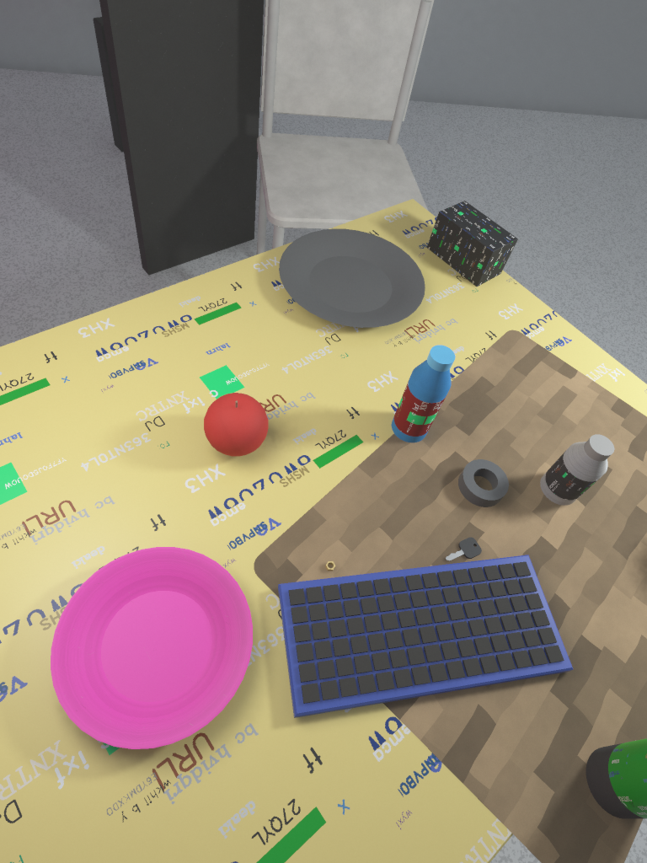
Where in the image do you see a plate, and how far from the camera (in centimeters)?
(152, 647), 55.1 centimeters

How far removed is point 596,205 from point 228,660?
271.3 centimetres

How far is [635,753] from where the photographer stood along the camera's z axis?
1.590 ft

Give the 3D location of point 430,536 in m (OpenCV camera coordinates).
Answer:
(0.129, 0.127, 0.669)

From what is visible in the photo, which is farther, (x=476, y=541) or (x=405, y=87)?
(x=405, y=87)

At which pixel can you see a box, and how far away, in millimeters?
(471,243), 921 millimeters

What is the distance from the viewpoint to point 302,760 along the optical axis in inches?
20.34

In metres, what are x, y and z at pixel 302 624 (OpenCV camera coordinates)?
(-0.021, 0.200, 0.571)

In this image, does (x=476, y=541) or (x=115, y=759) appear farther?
(x=476, y=541)

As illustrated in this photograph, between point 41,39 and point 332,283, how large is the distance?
2.473 metres

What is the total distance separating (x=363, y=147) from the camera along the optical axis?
5.355 feet

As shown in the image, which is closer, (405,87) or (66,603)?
(66,603)

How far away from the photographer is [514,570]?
0.642 m

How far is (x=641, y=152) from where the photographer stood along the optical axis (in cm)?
290.0

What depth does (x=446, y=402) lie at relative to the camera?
79.5 cm

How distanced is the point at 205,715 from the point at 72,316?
1.509m

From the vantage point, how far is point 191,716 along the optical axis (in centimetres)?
50.9

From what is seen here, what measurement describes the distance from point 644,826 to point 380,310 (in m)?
1.181

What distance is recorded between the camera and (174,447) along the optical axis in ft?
2.265
